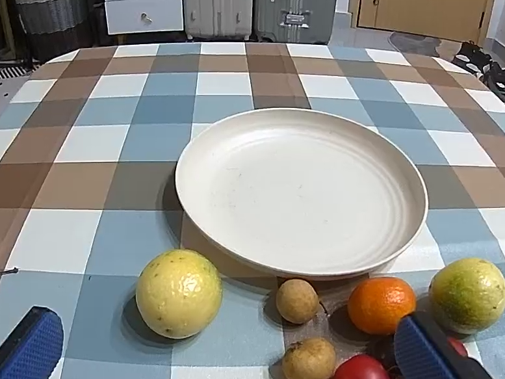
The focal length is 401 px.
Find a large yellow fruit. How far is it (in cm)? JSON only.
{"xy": [178, 293], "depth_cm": 20.3}
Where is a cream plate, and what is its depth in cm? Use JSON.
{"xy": [395, 211], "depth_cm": 30.4}
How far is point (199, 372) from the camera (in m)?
0.212
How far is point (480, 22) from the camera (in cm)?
224.6
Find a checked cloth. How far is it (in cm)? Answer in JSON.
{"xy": [109, 211], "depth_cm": 31.1}
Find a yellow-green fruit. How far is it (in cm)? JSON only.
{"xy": [468, 295], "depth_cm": 19.9}
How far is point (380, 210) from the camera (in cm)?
30.7
